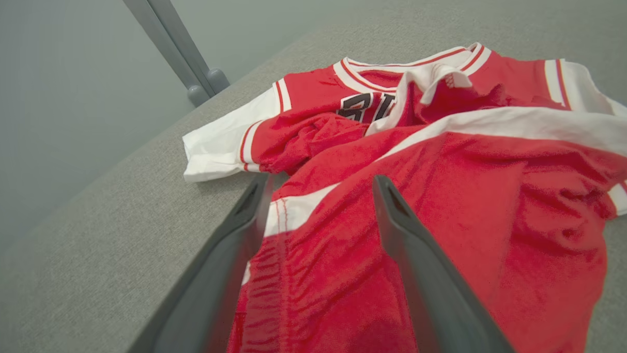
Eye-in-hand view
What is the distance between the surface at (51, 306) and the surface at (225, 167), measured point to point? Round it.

approximately 17 cm

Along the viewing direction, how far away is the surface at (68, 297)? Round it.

approximately 19 cm

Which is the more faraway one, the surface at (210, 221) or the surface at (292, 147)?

the surface at (210, 221)

